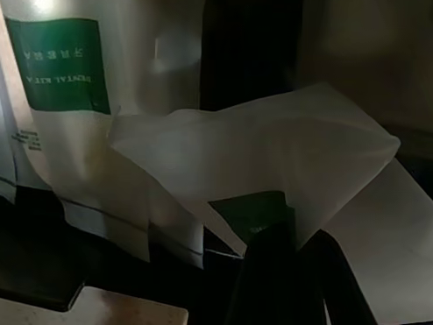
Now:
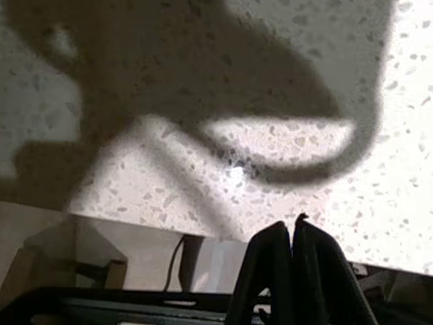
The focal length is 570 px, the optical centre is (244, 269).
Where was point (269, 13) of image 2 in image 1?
hidden
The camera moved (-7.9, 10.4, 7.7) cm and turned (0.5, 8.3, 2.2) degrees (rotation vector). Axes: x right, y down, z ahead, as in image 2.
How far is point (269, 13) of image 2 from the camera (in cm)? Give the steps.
In image 1: hidden, so can't triangulate
Depth ≈ 18.5 cm
